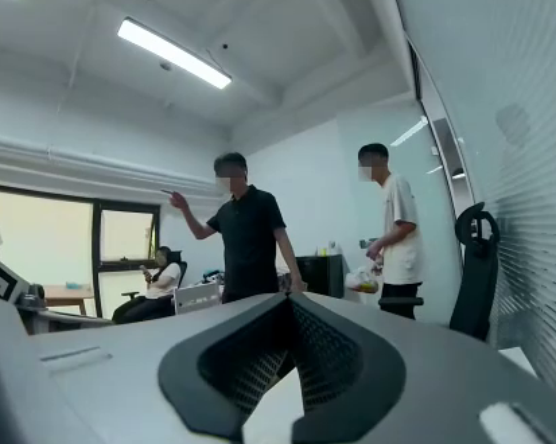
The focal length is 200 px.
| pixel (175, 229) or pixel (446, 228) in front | Pixel (446, 228) |
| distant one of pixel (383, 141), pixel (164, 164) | Pixel (164, 164) |
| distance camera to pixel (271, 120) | 3.05 metres |
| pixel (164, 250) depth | 2.27 metres |
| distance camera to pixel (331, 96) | 2.36 metres |
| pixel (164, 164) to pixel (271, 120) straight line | 1.85 metres |
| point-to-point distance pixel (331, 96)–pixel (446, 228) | 2.16 metres |
